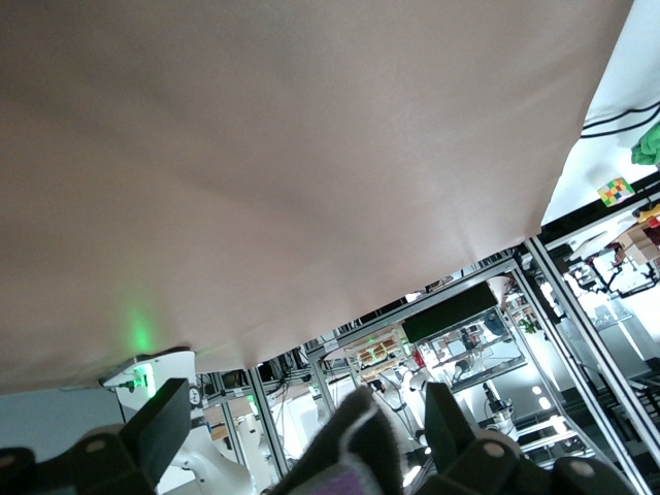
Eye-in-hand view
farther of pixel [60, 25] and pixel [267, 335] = pixel [267, 335]
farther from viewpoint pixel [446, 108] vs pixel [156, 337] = pixel [156, 337]
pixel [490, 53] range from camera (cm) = 40.8
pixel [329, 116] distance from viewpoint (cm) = 40.1
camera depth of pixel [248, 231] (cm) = 55.5
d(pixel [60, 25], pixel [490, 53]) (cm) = 37.3
